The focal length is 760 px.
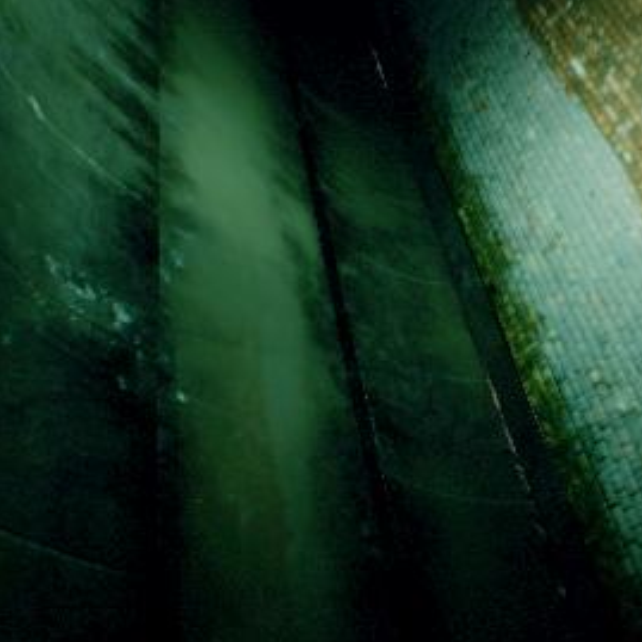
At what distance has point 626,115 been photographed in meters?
6.91

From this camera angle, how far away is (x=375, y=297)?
6.65 metres

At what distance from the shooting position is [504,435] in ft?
19.6

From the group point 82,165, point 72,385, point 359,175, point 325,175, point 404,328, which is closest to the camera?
point 72,385

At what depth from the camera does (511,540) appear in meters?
5.19

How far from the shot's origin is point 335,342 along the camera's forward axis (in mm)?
5932

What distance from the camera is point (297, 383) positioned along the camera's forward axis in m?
5.18

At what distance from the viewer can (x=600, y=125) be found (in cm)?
714

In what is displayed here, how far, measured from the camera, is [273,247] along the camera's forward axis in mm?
6169

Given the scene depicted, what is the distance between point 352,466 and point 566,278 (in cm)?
284

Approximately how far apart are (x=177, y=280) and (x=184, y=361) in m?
0.66

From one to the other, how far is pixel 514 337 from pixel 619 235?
1.27 m

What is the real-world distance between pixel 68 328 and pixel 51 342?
0.53 feet

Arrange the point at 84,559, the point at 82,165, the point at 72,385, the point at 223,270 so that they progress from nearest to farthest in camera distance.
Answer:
the point at 84,559 < the point at 72,385 < the point at 82,165 < the point at 223,270

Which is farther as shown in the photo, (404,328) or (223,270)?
(404,328)

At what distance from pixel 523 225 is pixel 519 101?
1.72 metres

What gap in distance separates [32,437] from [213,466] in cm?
108

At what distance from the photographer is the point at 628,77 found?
23.3 feet

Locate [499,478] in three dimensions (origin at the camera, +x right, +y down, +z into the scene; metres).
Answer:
(1.37, 1.21, 5.62)

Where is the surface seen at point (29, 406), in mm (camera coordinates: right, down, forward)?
(-1095, 362, 3291)

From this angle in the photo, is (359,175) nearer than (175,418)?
No

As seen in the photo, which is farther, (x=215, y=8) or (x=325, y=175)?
(x=215, y=8)

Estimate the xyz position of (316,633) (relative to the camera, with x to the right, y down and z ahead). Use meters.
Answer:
(-0.02, 1.59, 3.80)
